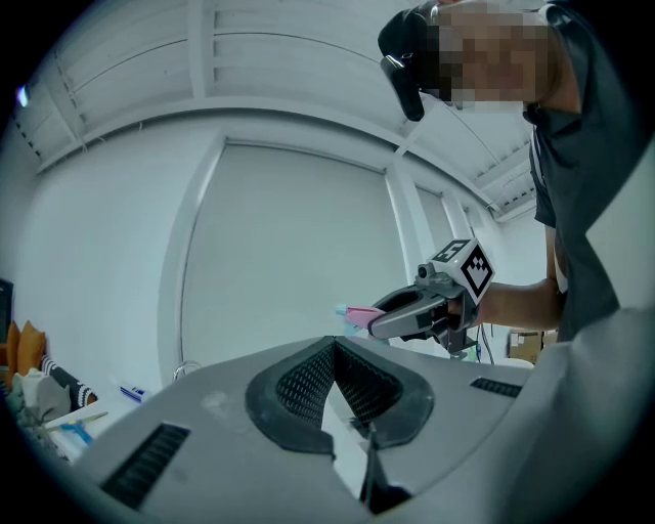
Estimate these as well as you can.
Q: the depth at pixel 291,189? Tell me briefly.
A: I'd estimate 101.5 cm.
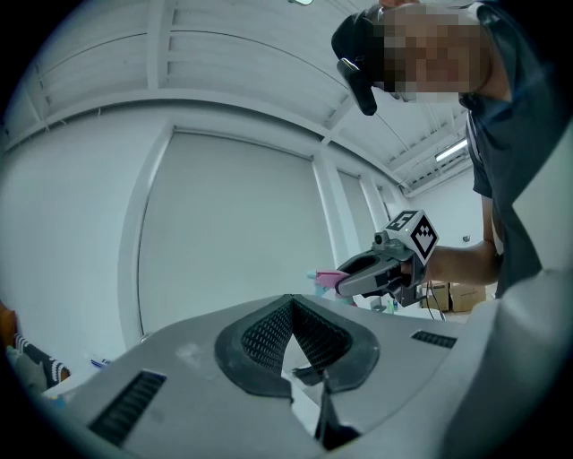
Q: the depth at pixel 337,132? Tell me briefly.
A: I'd estimate 129.8 cm.
